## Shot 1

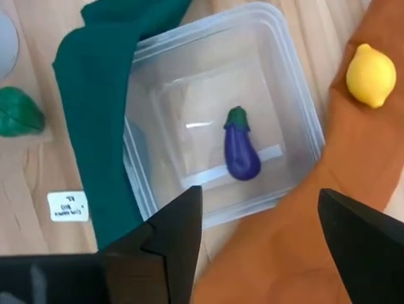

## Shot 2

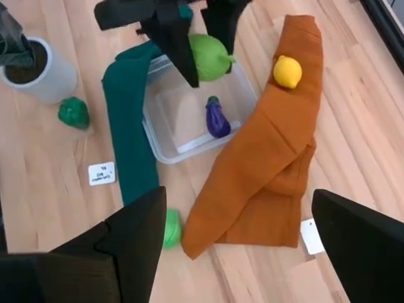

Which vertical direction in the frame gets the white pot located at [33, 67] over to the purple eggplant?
down

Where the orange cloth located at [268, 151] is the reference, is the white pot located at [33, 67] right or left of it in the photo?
left

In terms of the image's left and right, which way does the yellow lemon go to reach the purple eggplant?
left

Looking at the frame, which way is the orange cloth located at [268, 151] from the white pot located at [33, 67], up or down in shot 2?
down

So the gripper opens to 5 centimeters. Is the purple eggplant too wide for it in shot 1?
no

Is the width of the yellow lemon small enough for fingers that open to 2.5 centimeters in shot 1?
no

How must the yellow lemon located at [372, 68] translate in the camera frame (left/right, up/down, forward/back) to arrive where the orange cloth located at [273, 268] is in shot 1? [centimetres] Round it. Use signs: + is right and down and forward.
-9, +19, +2

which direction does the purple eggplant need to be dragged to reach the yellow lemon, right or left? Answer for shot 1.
right

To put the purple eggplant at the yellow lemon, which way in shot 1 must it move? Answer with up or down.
up

